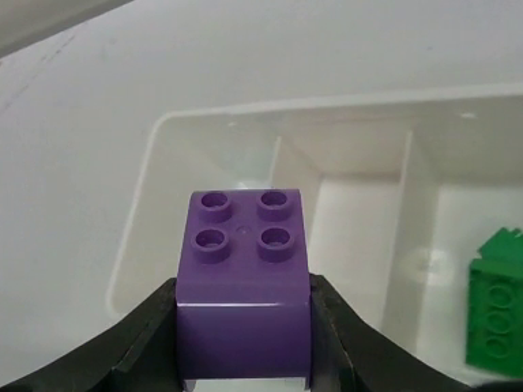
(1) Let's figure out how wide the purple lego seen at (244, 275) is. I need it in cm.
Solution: Probably around 3.1 cm.
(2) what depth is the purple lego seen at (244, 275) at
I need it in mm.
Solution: Roughly 127 mm from the viewpoint.
